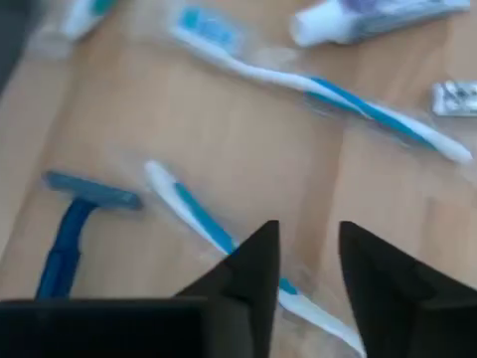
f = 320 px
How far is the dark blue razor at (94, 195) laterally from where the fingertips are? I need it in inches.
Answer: 3.6 inches left to line up with the dark blue razor at (94, 195).
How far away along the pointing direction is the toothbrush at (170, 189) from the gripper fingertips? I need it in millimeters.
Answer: I'd say 39 millimeters.
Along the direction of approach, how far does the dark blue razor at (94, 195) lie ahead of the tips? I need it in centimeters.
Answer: It's 3.1 centimeters.
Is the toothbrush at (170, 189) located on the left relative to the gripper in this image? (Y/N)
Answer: Y
